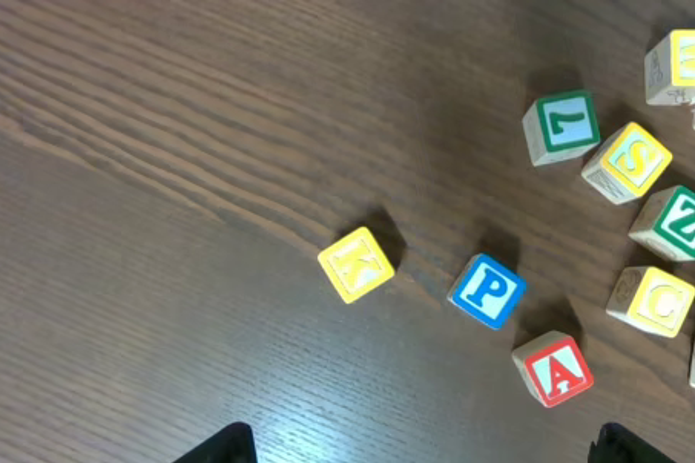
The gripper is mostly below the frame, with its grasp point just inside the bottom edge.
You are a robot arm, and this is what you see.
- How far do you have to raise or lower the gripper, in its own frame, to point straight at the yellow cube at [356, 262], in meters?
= down: 0.035
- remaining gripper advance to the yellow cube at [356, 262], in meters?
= 0.165
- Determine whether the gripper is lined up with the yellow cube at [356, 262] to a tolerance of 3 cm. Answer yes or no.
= no
